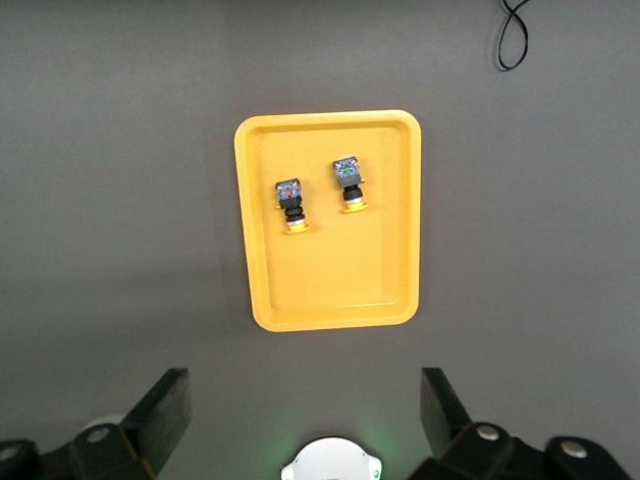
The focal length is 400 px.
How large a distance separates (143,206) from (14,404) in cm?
44.1

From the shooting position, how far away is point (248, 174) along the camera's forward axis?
0.571 m

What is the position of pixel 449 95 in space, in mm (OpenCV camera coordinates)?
(191, -213, 578)

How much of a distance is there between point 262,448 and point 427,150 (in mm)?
611

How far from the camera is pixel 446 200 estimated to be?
2.033 feet

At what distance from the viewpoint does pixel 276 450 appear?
737 millimetres

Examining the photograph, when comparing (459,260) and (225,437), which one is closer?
(459,260)

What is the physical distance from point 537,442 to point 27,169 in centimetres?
100.7

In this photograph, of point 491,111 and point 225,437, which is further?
point 225,437

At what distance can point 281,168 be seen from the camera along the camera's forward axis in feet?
1.954

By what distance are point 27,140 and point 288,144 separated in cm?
38.3

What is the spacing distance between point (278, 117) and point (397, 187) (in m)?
0.208

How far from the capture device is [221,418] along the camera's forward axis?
0.715m

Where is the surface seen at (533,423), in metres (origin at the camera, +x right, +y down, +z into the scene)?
(0.407, 0.350, 0.739)

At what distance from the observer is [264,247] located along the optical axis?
62.4 centimetres

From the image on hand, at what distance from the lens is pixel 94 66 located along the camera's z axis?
554mm

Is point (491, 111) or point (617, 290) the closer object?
point (491, 111)

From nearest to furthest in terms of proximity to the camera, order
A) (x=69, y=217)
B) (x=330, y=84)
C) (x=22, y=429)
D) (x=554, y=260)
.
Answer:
(x=330, y=84) < (x=69, y=217) < (x=554, y=260) < (x=22, y=429)

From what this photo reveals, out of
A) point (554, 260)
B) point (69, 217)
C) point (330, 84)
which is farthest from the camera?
point (554, 260)

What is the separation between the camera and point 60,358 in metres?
0.672

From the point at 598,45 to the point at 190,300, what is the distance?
0.732 m

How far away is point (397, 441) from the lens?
74.0 centimetres

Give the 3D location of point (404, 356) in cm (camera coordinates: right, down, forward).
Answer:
(14.8, 20.5, 69.1)
